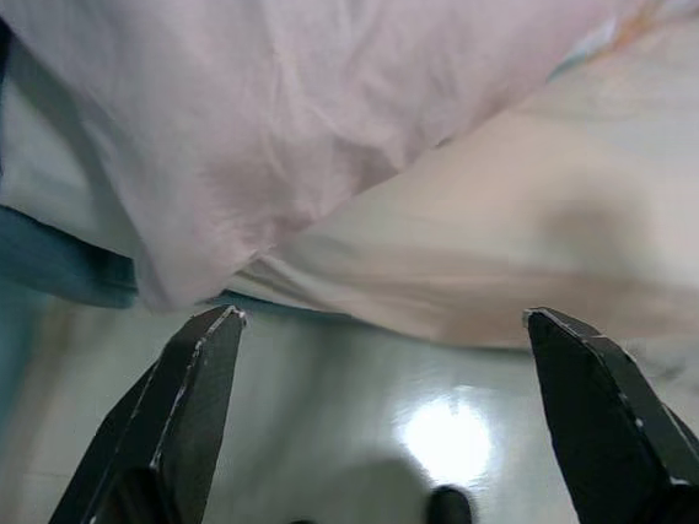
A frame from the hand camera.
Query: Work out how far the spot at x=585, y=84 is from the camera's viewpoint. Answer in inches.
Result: 14.0 inches.
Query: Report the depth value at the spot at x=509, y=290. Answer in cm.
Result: 36.1 centimeters.
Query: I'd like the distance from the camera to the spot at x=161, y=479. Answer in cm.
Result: 6.9 centimeters.
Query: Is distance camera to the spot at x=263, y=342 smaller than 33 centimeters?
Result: No.
